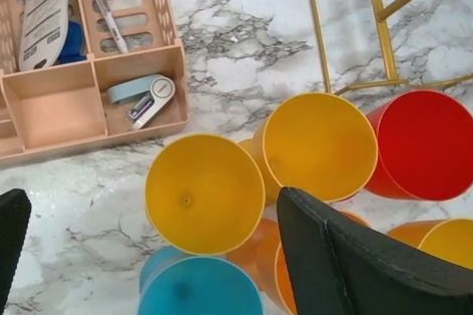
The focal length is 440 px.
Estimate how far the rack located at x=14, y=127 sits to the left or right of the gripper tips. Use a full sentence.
Relative to the jaws, the side-to-side position of the rack located at x=14, y=127 is 14.4 cm left.
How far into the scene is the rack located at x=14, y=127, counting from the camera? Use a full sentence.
The distance from the camera to the rack located at x=14, y=127 comes out to 41.7 cm.
